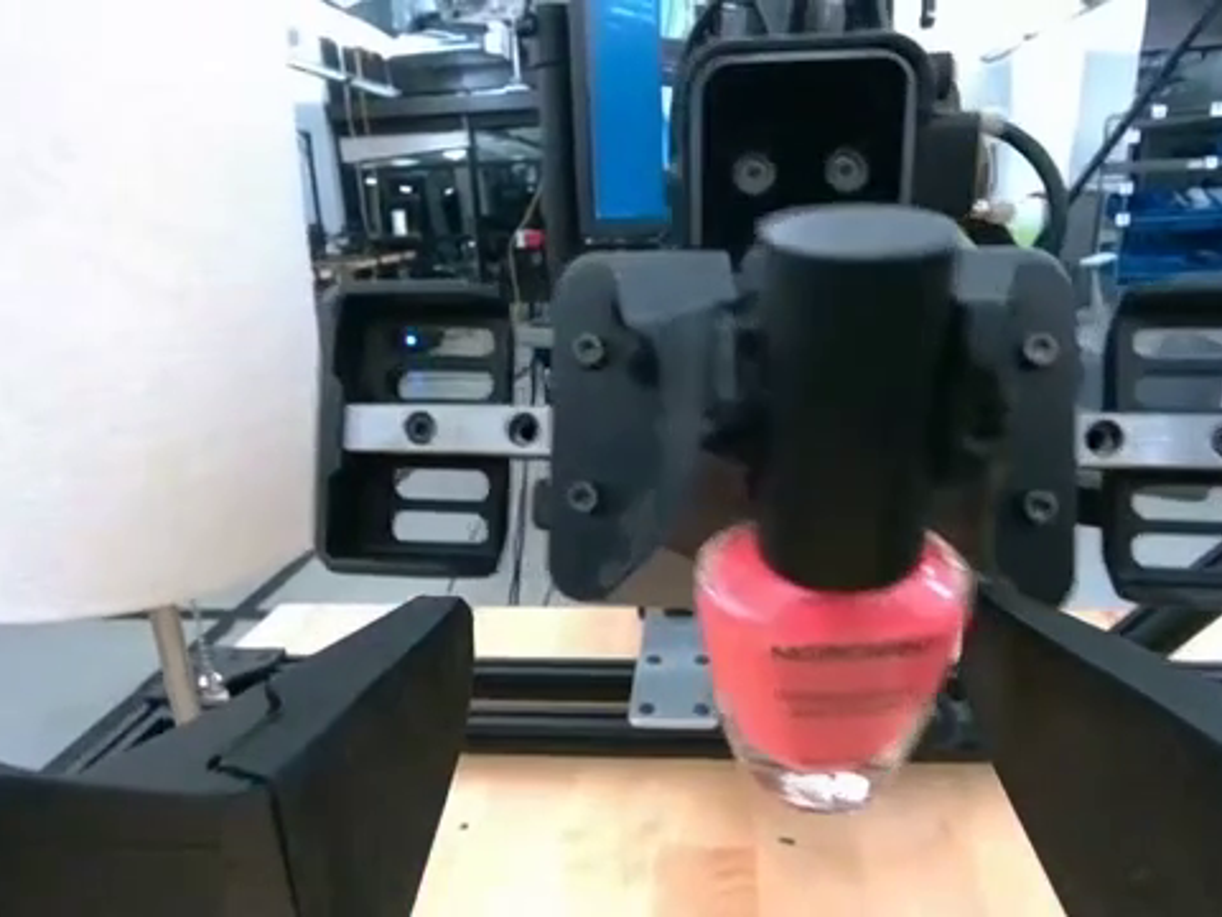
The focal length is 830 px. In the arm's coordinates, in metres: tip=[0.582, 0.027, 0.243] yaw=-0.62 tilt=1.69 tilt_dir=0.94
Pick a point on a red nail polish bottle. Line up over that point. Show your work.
Red nail polish bottle: pixel (838, 648)
Spot straight below the gripper: (714, 611)
Gap right in the image ≈ 0.010 m
Gap up in the image ≈ -0.027 m
Image right, in the arm's axes = (cos(yaw), sin(yaw)) = (cos(-0.62), sin(-0.62)) = (0.814, -0.581)
Image up, in the arm's axes = (-sin(yaw), cos(yaw)) = (0.581, 0.814)
Move = gap right × image right + gap up × image up = 0.010 × (0.814, -0.581) + (-0.027) × (0.581, 0.814) = (-0.008, -0.028) m
Goal = tip + move = (0.582, 0.027) + (-0.008, -0.028) = (0.574, -0.001) m
Length of the move = √((-0.008)² + (-0.028)²) = 0.029 m
Lined up before moving (within 0.02 m)? 0.029 ≥ 0.02, so no
